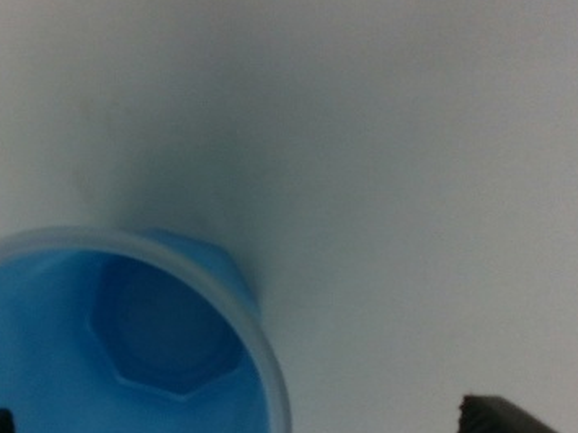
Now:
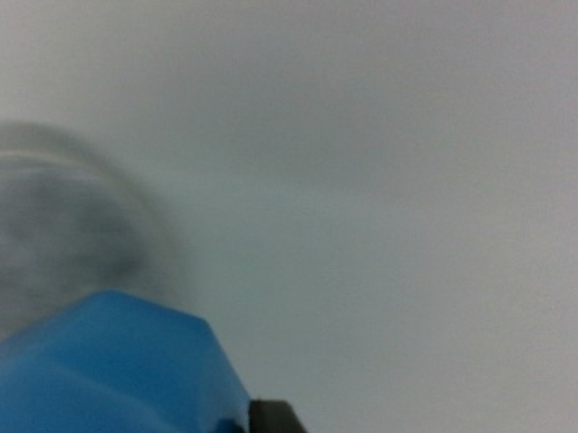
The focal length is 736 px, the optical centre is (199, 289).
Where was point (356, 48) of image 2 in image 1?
out of view
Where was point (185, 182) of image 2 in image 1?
out of view
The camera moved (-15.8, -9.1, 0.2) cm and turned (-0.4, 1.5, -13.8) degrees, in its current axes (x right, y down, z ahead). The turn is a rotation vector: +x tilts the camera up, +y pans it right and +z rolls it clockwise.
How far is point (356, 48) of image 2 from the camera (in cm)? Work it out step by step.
In image 1: out of view, so can't triangulate
Depth by eye ≈ 17.9 cm
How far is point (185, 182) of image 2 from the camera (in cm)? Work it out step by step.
In image 1: out of view, so can't triangulate
Depth by eye ≈ 18.9 cm
